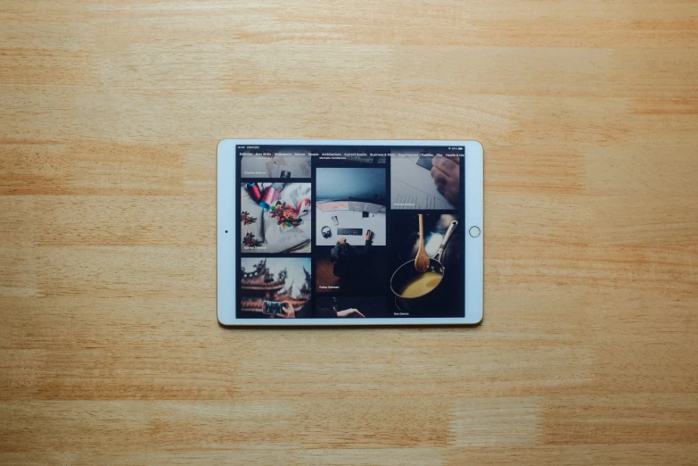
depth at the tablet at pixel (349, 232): 22.1 inches.
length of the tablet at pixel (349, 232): 9.8 inches.
